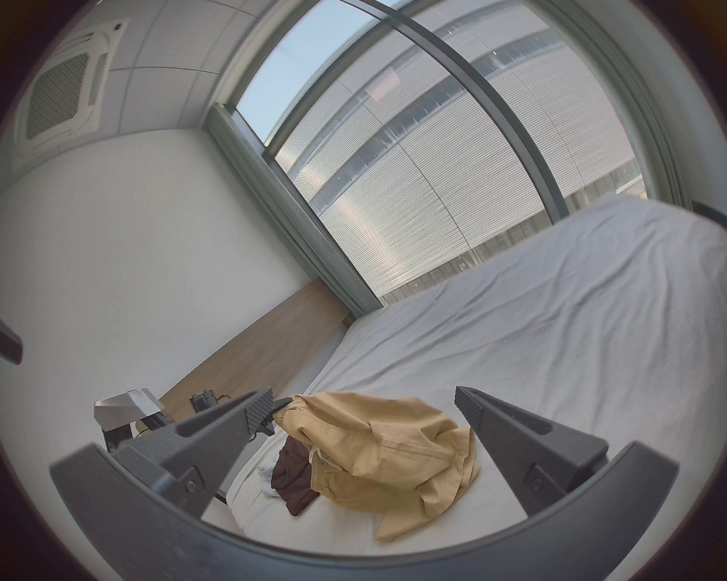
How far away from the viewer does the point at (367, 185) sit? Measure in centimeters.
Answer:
125.9 cm
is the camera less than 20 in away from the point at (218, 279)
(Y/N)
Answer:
N
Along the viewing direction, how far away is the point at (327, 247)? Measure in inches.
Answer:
55.7 in
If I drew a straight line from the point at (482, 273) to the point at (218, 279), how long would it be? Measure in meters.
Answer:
1.507 m
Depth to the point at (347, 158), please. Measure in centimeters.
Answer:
122.4 cm
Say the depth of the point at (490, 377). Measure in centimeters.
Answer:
41.5 cm
